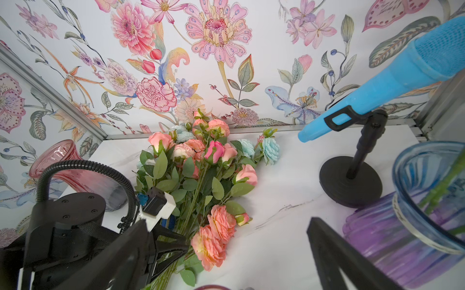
Suppose the robot spins its wrist half a turn around the camera's viewing axis. Would the pink bloom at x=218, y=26 then appear right or left of the purple vase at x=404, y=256?
A) right B) left
A
With x increasing rightward, is the step dx from the image centre to the mic positive?
A) yes B) no
A
In pixel coordinates where y counts downward from the top row, which of the pink bloom or the purple vase has the larger y value?
A) the pink bloom B) the purple vase
B
After a vertical cut through the gripper's center, which piece, left or right, should I keep to hold on to the purple vase?
A) right B) left
A
Suppose a depth-based mist overlay is applied to the picture. Which of the pink bloom or the purple vase would be hidden less by the mist?
A) the purple vase B) the pink bloom
A
If a pointer moved straight across the picture from left to right, would it pass the mic before the pink bloom?
A) yes B) no
B
